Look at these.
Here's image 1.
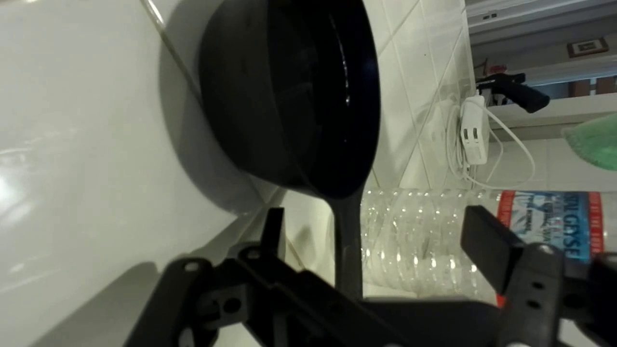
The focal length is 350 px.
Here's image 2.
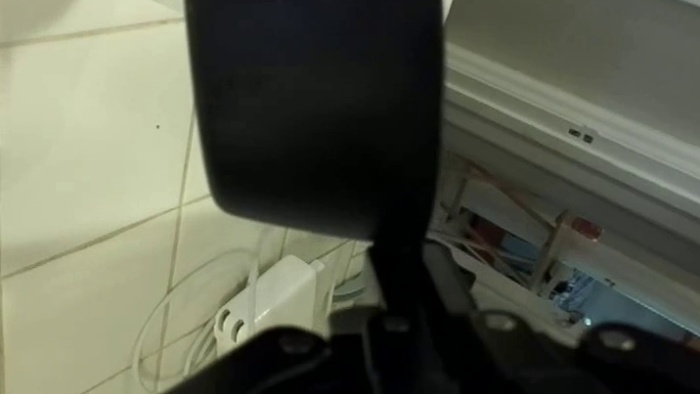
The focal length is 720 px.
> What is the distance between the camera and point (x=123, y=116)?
344 millimetres
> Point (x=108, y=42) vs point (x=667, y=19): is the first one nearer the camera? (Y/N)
Y
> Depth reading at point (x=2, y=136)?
291 millimetres
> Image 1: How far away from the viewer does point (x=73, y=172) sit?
107 millimetres
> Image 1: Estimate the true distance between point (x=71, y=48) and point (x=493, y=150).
742 millimetres
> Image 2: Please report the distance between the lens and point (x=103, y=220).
369 millimetres
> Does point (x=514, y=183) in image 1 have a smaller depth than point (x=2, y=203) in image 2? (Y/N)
N
